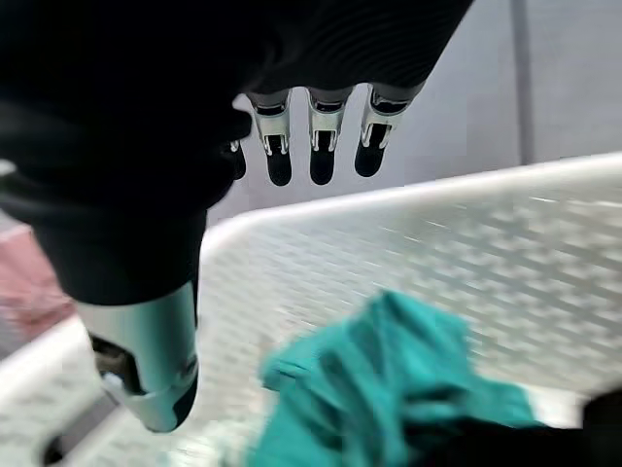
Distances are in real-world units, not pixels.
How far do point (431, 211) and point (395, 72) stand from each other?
123 mm

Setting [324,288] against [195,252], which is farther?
[324,288]

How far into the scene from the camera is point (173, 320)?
64 mm

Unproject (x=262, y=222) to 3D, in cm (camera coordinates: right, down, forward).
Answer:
(-2.5, -2.0, 23.8)

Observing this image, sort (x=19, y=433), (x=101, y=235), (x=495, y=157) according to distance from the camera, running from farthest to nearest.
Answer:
(x=495, y=157), (x=19, y=433), (x=101, y=235)

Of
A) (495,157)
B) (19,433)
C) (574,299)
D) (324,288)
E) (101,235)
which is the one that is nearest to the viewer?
(101,235)

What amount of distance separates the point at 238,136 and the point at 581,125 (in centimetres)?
48.7

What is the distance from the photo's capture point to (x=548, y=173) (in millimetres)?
154

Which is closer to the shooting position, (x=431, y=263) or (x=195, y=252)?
(x=195, y=252)

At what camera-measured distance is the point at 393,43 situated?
7.3 cm

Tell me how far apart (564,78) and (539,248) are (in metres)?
0.333

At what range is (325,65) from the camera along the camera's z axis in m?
0.077

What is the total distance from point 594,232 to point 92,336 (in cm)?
21.7

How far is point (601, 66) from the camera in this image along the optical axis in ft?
1.080

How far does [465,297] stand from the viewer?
0.202 meters

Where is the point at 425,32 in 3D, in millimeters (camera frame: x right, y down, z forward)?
(30, -50, 71)

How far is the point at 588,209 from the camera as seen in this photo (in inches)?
6.01

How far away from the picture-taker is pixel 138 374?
0.066m

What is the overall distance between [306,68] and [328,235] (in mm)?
154

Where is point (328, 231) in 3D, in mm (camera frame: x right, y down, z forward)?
(25, -13, 224)

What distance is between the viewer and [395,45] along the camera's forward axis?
74mm

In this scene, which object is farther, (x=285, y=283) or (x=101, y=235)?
(x=285, y=283)

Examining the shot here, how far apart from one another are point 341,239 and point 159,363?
0.172m
